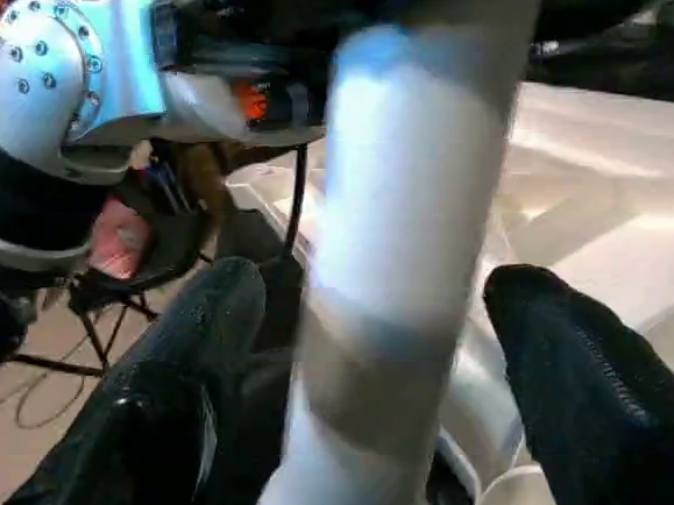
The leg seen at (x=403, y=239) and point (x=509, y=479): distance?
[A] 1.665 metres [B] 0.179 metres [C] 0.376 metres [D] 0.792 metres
B
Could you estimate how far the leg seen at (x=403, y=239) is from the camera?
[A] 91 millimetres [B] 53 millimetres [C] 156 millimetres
A
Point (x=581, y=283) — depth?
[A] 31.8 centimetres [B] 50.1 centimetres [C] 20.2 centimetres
A
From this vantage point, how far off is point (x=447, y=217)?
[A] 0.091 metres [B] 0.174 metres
A
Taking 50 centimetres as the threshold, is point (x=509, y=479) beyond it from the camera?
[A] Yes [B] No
B
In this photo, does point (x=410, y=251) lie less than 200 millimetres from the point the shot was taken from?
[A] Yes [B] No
A
